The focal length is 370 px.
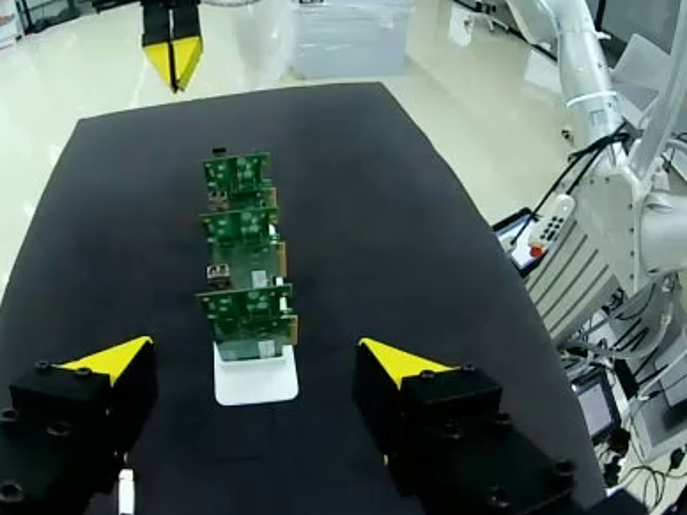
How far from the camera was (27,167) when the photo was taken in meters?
1.66

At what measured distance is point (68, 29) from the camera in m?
3.45

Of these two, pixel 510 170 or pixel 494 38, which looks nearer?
pixel 510 170

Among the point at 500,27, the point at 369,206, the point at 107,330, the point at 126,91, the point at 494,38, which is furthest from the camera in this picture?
the point at 500,27

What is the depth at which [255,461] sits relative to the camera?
30.0cm

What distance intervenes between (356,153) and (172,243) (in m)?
0.33

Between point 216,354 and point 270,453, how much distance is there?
0.386ft

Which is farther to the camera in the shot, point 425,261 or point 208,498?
point 425,261

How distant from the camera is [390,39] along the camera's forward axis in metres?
2.33

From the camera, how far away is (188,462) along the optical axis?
28.7 centimetres

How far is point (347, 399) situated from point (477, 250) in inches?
10.47

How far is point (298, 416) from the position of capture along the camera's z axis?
33.3 cm

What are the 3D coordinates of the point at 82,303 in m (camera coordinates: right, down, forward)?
(-0.309, 0.067, 0.369)

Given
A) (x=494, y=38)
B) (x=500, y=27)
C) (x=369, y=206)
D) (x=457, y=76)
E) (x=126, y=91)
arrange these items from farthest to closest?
(x=500, y=27) > (x=494, y=38) > (x=457, y=76) > (x=126, y=91) > (x=369, y=206)

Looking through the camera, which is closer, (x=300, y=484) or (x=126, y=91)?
(x=300, y=484)

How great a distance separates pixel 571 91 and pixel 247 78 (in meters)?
2.39

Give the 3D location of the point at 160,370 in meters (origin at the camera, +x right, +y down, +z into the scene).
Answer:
(-0.182, 0.123, 0.340)

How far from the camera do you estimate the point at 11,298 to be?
1.137 ft

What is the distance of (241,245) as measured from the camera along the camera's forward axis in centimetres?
31.5

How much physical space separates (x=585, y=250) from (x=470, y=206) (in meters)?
0.34

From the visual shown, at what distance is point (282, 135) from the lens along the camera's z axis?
61.9 centimetres

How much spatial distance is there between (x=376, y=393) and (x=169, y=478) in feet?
0.96

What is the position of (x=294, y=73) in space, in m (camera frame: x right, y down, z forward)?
(-0.305, -1.280, 2.363)
